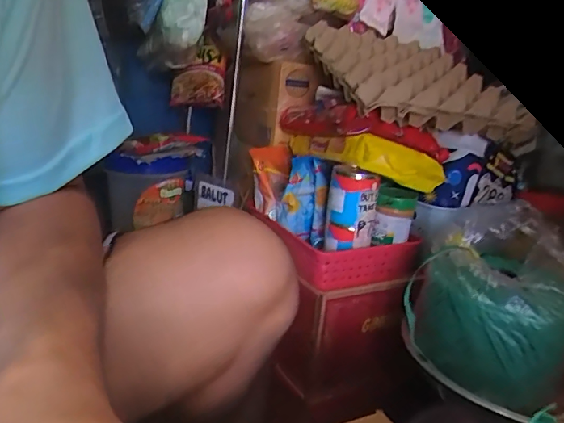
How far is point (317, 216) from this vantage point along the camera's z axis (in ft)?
2.715

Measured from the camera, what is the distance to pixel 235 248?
1.236 ft

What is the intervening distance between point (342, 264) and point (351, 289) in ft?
0.152

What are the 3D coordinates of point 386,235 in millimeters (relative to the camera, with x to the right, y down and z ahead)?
(165, 38, 742)

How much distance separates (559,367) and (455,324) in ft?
0.403

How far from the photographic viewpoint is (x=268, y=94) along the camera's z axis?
905mm

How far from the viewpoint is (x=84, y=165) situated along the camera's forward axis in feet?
1.093

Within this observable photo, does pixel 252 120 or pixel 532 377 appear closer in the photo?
pixel 532 377

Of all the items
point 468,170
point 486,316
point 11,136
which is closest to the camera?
point 11,136

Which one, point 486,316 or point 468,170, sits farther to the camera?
point 468,170

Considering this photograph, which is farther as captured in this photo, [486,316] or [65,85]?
[486,316]

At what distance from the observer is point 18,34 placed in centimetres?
23.9

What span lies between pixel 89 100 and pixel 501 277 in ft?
1.637

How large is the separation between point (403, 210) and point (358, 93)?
7.58 inches

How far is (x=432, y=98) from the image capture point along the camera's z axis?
0.687 meters

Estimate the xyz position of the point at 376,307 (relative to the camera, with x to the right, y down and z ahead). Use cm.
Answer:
(15.0, 15.2, 74.1)

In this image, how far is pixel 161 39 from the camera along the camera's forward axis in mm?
869

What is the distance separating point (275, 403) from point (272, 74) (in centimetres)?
59.5

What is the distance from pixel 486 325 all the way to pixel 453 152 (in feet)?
1.031

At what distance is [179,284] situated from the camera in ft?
1.210

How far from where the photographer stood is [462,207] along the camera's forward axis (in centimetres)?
81.0

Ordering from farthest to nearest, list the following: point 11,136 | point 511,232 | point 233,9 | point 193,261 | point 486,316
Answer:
point 233,9
point 511,232
point 486,316
point 193,261
point 11,136

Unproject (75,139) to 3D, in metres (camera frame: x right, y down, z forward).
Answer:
(-0.141, -0.049, 0.321)
